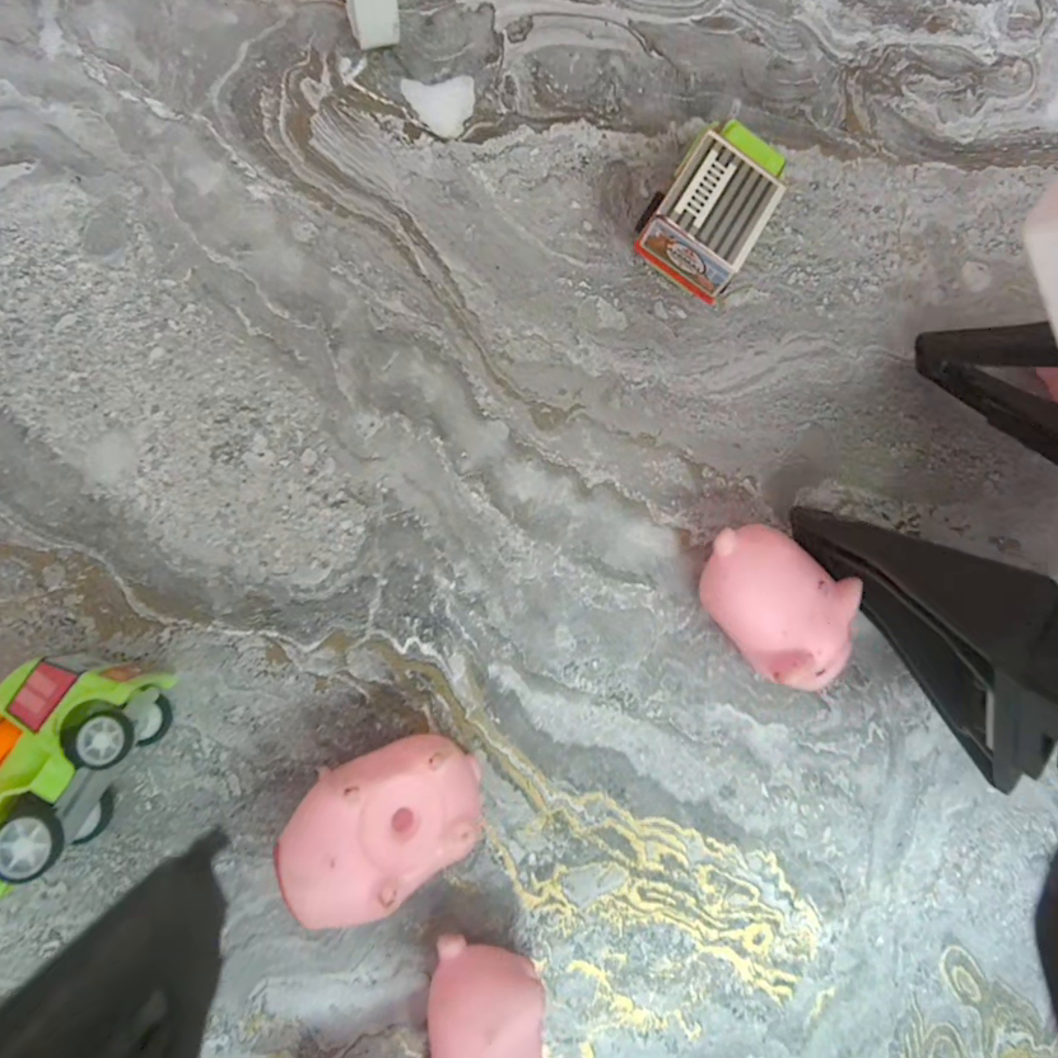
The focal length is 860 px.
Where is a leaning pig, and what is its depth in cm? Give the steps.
Pixel: (781, 602)
Edges: (705, 560), (851, 654)
Span in the image = √((851 - 705)² + (654 - 560)²) = 174 px
Actual span ≈ 4.4 cm
Distance = focal length × actual span / span in the image = 860 × 4.4 / 174 = 21.7 cm
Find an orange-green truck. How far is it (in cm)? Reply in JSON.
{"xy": [26, 781], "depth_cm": 17.7}
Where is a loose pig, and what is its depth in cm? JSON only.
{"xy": [376, 830], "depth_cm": 19.0}
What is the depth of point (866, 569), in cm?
22.0
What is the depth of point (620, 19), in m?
0.27
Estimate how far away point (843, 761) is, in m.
0.25
